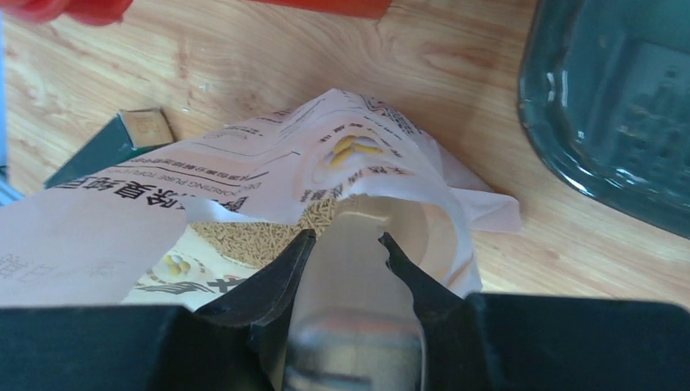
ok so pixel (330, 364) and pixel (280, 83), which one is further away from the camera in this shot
Pixel (280, 83)

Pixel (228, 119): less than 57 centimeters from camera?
Yes

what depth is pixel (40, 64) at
About 46.6 centimeters

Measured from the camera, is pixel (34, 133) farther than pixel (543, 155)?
Yes

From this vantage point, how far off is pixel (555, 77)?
About 17.1 centimeters

